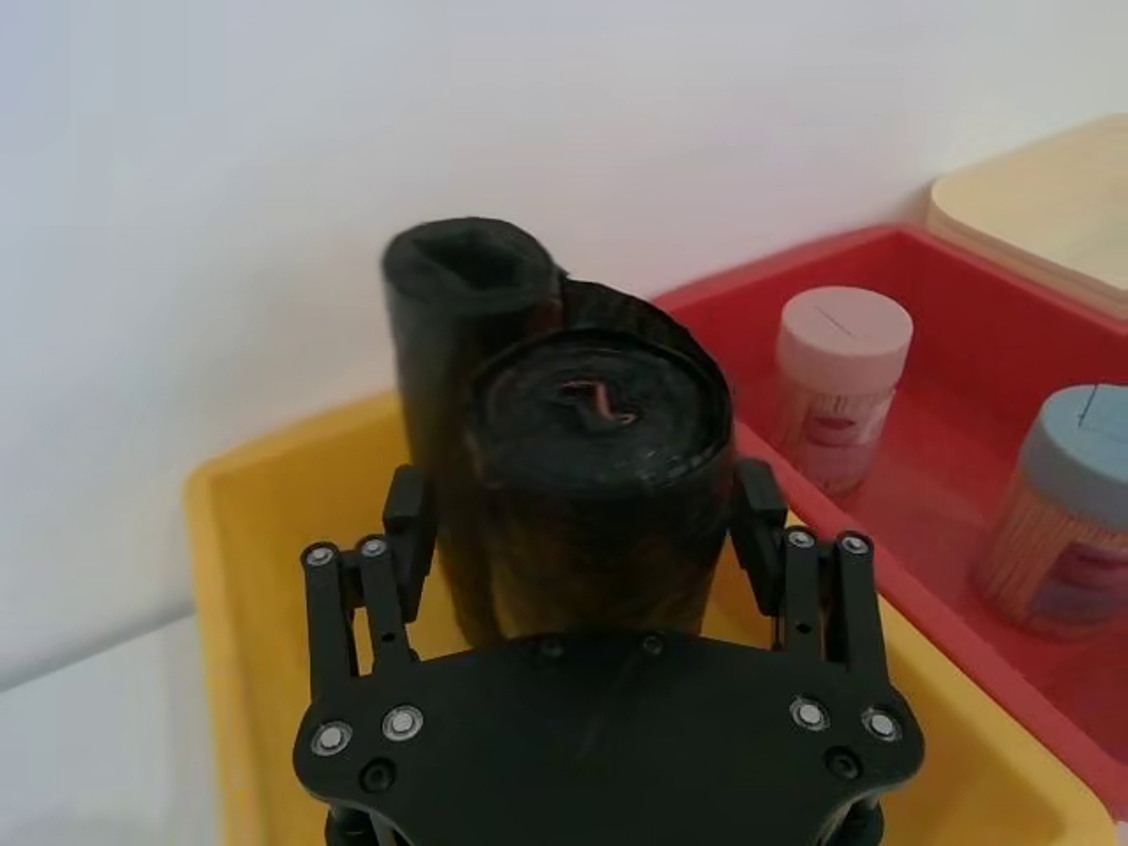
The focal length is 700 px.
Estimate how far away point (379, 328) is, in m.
0.26
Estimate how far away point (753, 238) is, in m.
0.35
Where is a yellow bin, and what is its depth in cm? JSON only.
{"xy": [307, 483], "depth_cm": 27.5}
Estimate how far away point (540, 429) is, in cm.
12.2
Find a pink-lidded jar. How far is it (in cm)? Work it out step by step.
Pixel: (843, 335)
Endpoints: (782, 376), (890, 402)
Apparent size = √((890 - 782)² + (402 - 376)²) = 111 px
Physical size ≈ 4.6 cm
Depth = focal length · physical size / apparent size = 700 · 4.6 / 111 = 29.0 cm
